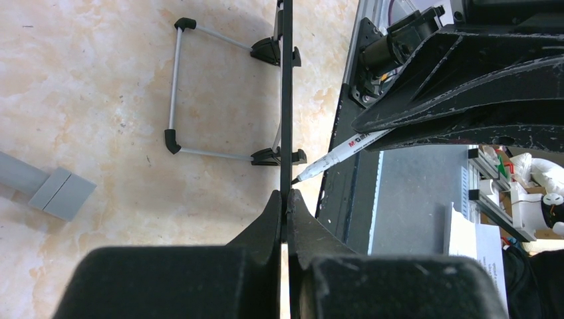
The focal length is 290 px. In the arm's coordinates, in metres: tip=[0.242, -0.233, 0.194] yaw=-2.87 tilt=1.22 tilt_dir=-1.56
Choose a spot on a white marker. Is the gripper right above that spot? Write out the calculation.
White marker: pixel (361, 139)
Where the gripper would land: (181, 216)
Offset right in the image ≈ 0.052 m
Offset up in the image ≈ 0.040 m
Image right, in the arm's axes = (cos(yaw), sin(yaw)) = (cos(-2.87), sin(-2.87)) = (-0.963, -0.268)
Image up, in the arm's axes = (-sin(yaw), cos(yaw)) = (0.268, -0.963)
Move = offset right * image right + offset up * image up = 0.052 * (-0.963, -0.268) + 0.040 * (0.268, -0.963) = (-0.039, -0.052) m
Target = tip + move = (0.242, -0.233) + (-0.039, -0.052) = (0.203, -0.285) m
Length of the move = sqrt((-0.039)^2 + (-0.052)^2) = 0.065 m
Lined up (within 0.02 m)? 0.065 >= 0.02, so no
